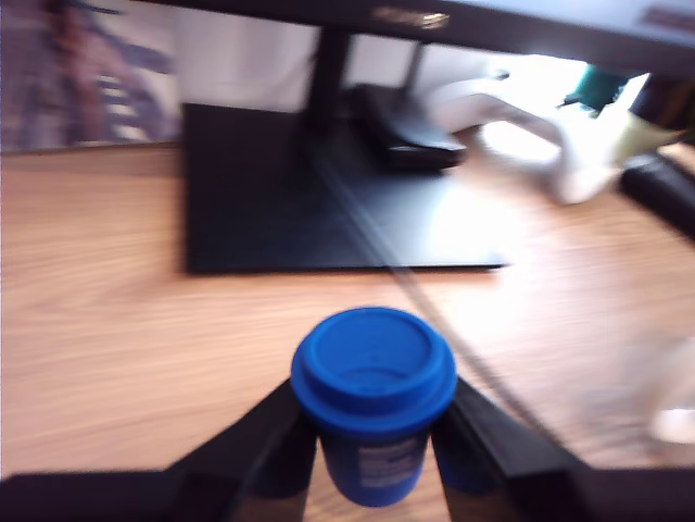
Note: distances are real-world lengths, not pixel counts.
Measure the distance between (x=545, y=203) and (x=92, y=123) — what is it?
30.6 centimetres

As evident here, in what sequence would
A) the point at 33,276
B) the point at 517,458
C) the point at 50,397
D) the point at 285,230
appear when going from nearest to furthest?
1. the point at 517,458
2. the point at 50,397
3. the point at 33,276
4. the point at 285,230

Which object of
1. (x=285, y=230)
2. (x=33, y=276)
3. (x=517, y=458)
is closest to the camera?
(x=517, y=458)

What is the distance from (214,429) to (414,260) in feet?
0.446

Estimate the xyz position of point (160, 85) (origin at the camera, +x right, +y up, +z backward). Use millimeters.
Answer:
(-112, 102, -289)

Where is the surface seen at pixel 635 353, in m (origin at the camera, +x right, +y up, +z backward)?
(0.145, -0.048, -0.251)

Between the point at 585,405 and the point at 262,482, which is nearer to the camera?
the point at 262,482

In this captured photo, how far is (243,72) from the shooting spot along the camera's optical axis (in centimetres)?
33.9

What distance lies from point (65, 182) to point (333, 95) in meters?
0.166

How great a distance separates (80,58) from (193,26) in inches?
2.94

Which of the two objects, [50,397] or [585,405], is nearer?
[50,397]

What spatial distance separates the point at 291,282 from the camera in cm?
23.6

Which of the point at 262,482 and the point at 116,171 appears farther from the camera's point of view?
the point at 116,171

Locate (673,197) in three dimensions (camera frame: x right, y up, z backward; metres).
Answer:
(0.248, 0.048, -0.379)

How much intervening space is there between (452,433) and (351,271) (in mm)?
152

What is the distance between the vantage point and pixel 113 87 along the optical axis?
0.276 m

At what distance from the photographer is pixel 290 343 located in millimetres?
205

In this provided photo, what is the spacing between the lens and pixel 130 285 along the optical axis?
0.212 metres

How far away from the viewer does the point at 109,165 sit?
28.2cm

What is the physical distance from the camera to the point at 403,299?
0.244 metres

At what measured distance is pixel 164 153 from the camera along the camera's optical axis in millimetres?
306

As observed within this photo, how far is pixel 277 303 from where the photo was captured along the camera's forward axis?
222 mm

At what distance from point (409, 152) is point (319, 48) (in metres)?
0.086
